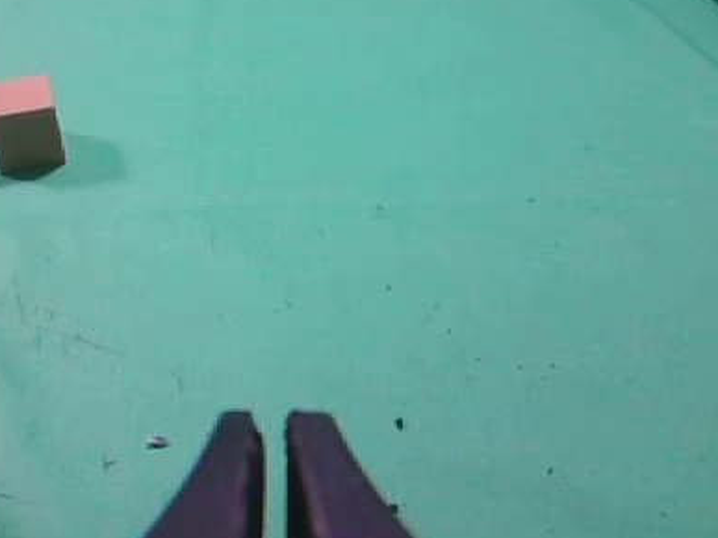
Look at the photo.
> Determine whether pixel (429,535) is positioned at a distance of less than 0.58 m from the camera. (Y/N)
Y
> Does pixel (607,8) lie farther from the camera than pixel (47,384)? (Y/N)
Y
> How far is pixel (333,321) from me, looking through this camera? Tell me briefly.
Somewhere near 0.322 m.
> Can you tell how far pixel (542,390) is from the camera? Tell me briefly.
Looks like 0.304 m.
